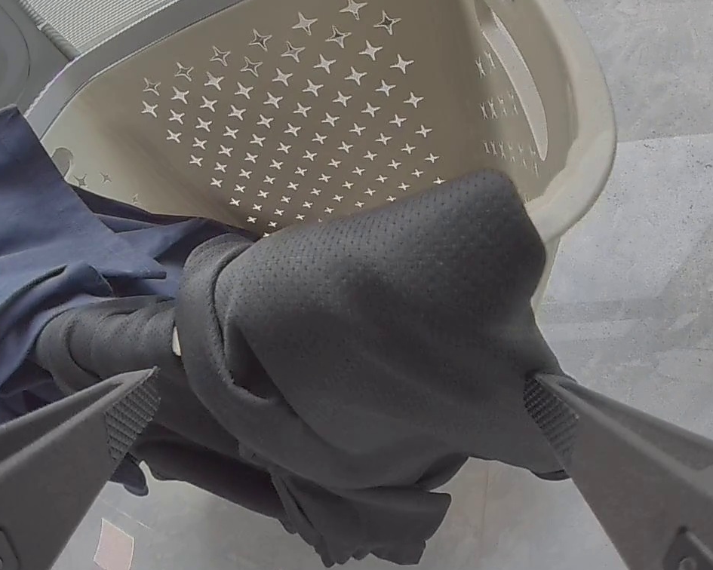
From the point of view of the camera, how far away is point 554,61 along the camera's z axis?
0.097 meters

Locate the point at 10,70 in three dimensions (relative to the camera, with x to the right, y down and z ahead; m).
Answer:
(-0.512, -0.281, 0.385)

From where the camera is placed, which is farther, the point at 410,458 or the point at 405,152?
the point at 405,152

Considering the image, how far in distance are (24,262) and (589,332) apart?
47.6cm

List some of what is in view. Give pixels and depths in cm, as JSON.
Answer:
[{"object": "black garment", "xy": [361, 326], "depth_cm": 8.1}]

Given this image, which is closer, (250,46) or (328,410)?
(328,410)

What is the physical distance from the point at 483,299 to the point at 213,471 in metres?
0.191

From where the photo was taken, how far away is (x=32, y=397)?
0.548 ft

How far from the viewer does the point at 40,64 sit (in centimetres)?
42.6

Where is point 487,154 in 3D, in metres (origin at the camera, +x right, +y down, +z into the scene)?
(0.107, -0.100, 0.295)

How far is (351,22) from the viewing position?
0.803ft

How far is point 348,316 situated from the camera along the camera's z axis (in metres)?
0.080

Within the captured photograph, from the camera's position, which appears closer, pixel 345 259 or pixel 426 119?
pixel 345 259

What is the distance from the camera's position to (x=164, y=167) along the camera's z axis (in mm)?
379

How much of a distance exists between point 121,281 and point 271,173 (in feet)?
0.761

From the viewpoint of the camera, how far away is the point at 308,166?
398 mm

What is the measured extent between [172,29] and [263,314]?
0.948ft

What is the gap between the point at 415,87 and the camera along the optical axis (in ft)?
0.971
